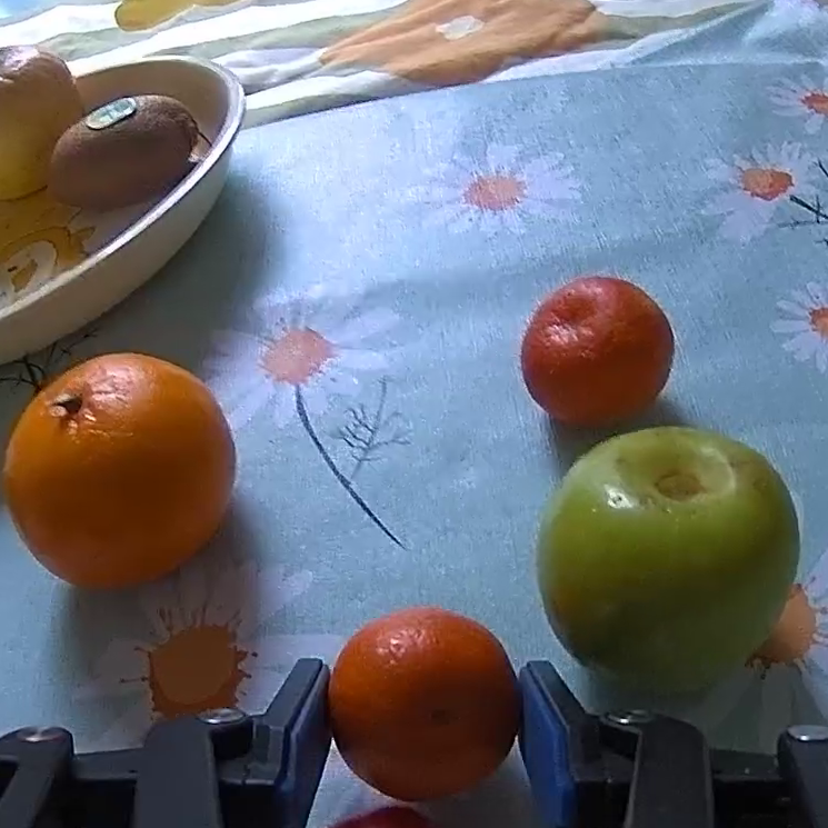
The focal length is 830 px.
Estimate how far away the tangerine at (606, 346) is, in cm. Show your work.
Actual span ≈ 3.9 cm
Opposite edges: (531, 397), (661, 310)
Apparent span = √((661 − 531)² + (397 − 310)²) = 156 px
Depth = focal length × actual span / apparent span = 830 × 3.9 / 156 = 20.8 cm
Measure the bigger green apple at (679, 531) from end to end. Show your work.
Actual span ≈ 5.1 cm
Opposite edges: (597, 673), (733, 439)
Apparent span = √((733 − 597)² + (673 − 439)²) = 271 px
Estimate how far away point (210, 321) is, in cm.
26.6
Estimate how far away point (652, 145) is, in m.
0.28
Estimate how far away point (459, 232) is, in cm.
27.1
